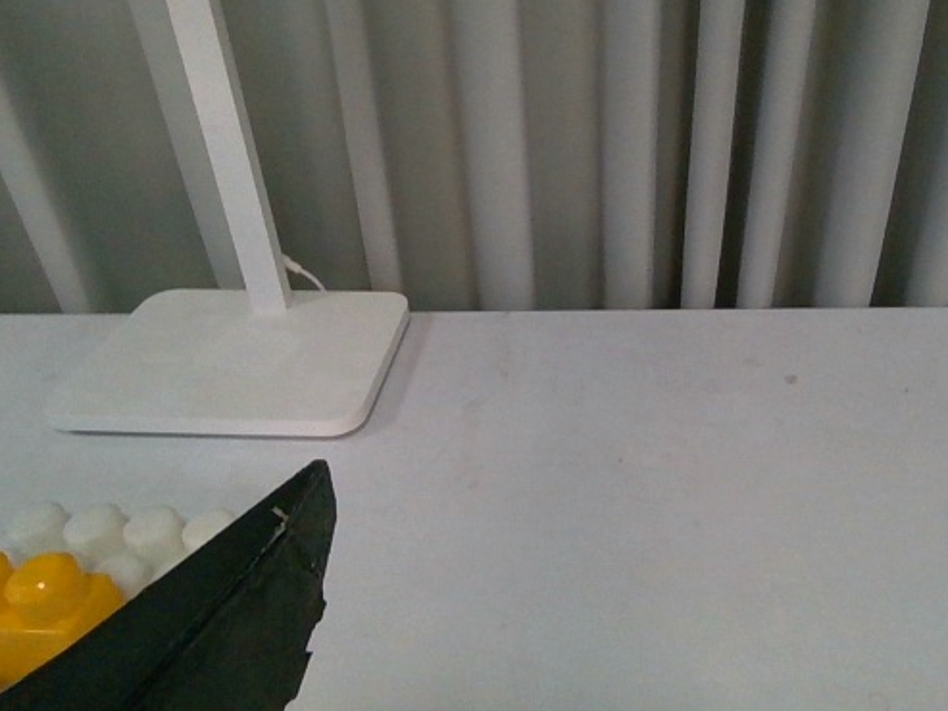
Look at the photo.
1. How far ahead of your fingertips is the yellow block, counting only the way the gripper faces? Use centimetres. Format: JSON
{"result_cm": 12.5}
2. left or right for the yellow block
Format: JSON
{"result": "left"}
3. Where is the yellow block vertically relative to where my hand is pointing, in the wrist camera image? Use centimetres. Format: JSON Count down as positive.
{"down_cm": 19.0}
